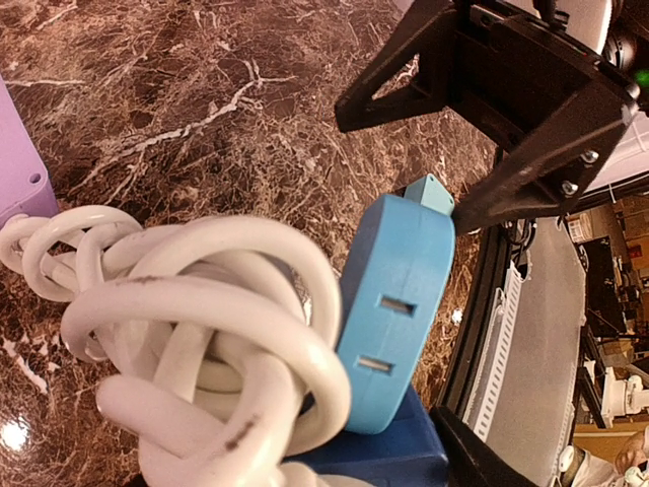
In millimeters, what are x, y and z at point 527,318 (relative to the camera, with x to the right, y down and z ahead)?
(337, 116, 475)

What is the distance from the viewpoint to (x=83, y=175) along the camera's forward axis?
187 millimetres

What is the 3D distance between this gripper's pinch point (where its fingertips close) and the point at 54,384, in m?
0.166

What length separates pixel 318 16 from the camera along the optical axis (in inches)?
14.19

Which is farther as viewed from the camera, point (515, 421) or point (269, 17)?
point (515, 421)

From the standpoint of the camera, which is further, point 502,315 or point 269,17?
point 502,315

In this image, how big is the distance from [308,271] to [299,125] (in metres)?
0.258

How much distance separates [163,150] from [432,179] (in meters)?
0.260

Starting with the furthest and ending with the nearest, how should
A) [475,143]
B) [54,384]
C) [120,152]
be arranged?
1. [475,143]
2. [120,152]
3. [54,384]

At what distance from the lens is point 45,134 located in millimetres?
175

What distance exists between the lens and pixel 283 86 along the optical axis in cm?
30.0

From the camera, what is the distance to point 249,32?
293mm

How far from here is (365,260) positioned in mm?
70

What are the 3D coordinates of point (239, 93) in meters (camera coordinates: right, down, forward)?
(-0.064, -0.127, 0.271)

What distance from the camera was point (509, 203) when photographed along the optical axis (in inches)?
4.67

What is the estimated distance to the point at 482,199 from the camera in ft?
0.335

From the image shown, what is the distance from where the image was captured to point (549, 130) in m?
0.093

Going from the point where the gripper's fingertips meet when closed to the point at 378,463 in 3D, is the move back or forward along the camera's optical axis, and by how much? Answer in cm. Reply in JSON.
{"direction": "back", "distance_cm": 2.9}

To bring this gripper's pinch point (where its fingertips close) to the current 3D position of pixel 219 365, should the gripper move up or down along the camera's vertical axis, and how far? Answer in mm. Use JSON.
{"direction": "up", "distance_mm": 31}

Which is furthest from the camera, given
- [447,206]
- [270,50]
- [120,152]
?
[447,206]

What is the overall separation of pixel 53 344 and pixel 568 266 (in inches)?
35.86

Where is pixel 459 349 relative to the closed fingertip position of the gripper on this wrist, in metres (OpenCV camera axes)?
(0.159, 0.063, 0.263)

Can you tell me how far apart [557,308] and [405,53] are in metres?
0.658

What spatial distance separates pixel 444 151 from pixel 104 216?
42.9cm

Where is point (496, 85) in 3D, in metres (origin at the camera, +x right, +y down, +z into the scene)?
(0.087, -0.077, 0.141)

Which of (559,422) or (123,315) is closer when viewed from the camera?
(123,315)

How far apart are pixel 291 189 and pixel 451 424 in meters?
0.227
